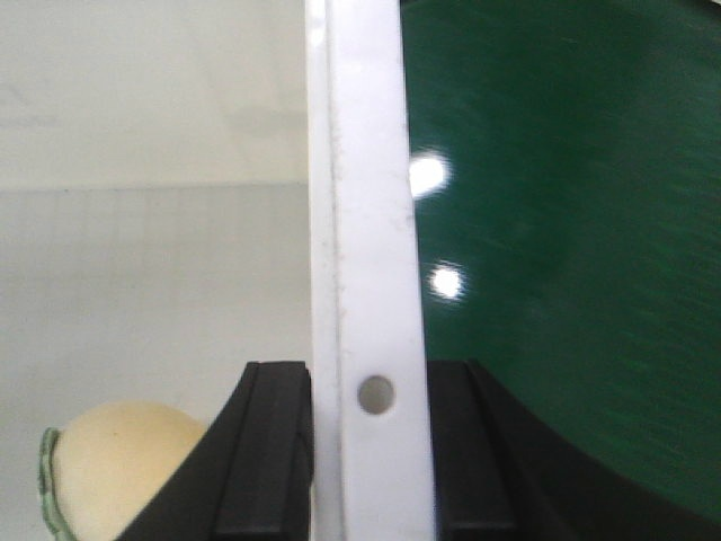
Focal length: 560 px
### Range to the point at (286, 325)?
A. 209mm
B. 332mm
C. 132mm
B

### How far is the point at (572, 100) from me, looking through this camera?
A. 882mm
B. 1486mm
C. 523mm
C

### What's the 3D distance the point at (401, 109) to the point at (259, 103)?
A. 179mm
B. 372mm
A

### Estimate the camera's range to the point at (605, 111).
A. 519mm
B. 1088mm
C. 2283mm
A

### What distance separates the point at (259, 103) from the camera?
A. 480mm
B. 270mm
B

